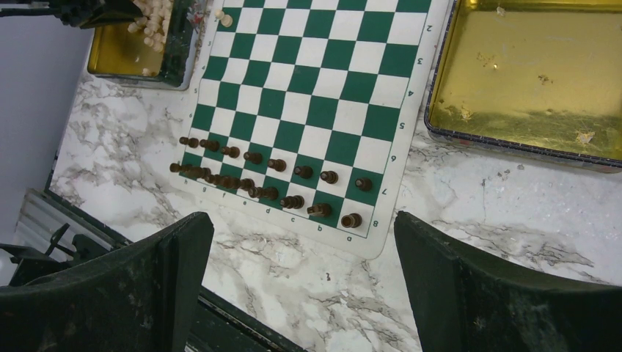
From the camera's viewpoint, is the spot at (x=68, y=68) closer in than the spot at (x=274, y=278)?
No
Quick check: how far is the spot at (x=176, y=35) from the spot at (x=68, y=68)?
They're about 34.0 cm apart.
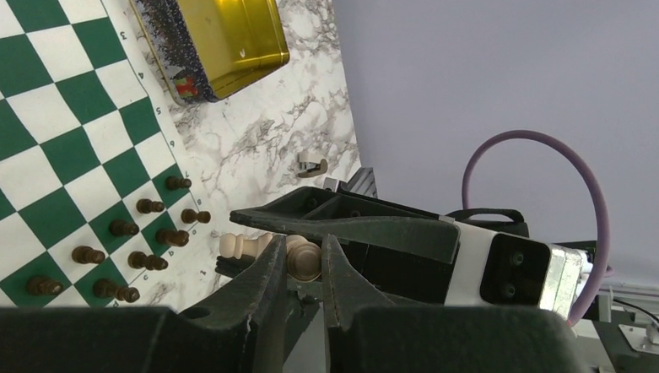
From the camera's viewpoint, is the spot at (x=360, y=265) closer in than the spot at (x=56, y=110)?
Yes
Quick check: how far is the spot at (x=256, y=132) from the spot at (x=498, y=41)?
They're about 48.1 cm apart.
